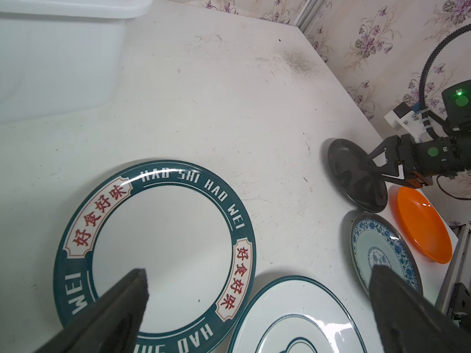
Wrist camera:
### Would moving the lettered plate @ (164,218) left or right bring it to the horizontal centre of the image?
right

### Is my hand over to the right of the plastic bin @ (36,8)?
yep

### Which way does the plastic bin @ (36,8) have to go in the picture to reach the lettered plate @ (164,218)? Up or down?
down

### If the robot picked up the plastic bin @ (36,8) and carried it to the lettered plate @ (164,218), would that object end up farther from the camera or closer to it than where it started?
farther

